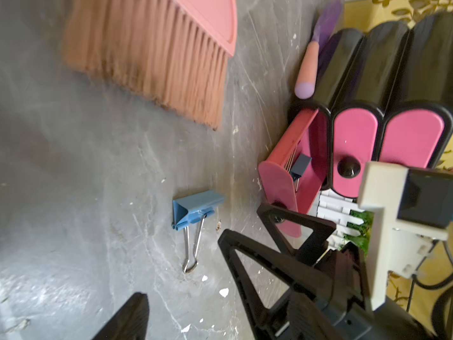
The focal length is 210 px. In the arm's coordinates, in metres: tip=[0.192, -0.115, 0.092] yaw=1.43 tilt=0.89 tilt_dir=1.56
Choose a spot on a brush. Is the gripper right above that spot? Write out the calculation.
Brush: at (159, 46)
Where the gripper would land: (115, 231)
Offset right in the image ≈ 0.042 m
Offset up in the image ≈ 0.109 m
Image right, in the arm's axes = (cos(yaw), sin(yaw)) = (cos(1.43), sin(1.43)) = (0.140, 0.990)
Image up, in the arm's axes = (-sin(yaw), cos(yaw)) = (-0.990, 0.140)
Move = offset right * image right + offset up * image up = 0.042 * (0.140, 0.990) + 0.109 * (-0.990, 0.140) = (-0.102, 0.057) m
New position = tip + move = (0.192, -0.115) + (-0.102, 0.057) = (0.090, -0.058) m
Length of the move = sqrt((-0.102)^2 + 0.057^2) = 0.117 m
Lined up (within 0.02 m)? 0.117 >= 0.02, so no
